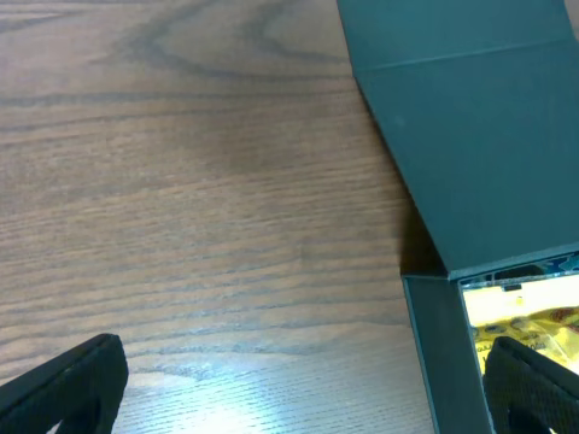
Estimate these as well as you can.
Along the viewing direction, how far away is pixel [422, 159], in centimeters? Tell me briefly.
Looks like 25.9 cm.
Which is at a greater distance from the camera, pixel [174, 124] or pixel [414, 175]? Tell me briefly.
Pixel [174, 124], I'd say.
What depth would a depth sensor at the camera report for pixel [315, 134], in centimeters? Tell me briefly.
30.4 cm.
For this image, determine the depth of pixel [305, 84]. Use centimeters. Tell me briefly.
That's 30.9 cm.
What's the camera's distance to pixel [357, 217], in centimeters? Tell me briefly.
Its depth is about 29.9 cm.
camera to pixel [221, 212] distance pls
Use centimeters. Tell me briefly.
Close to 29.3 cm.
